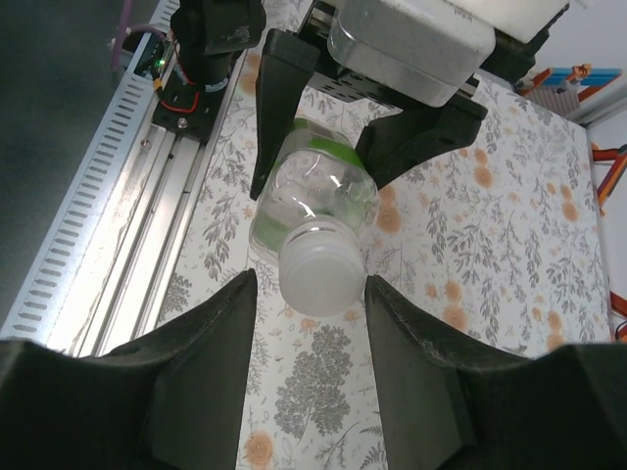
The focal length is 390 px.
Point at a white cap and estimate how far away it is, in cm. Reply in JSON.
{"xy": [317, 274], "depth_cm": 14.2}
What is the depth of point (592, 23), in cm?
67.9
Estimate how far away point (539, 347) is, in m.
0.583
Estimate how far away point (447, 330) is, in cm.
9.2
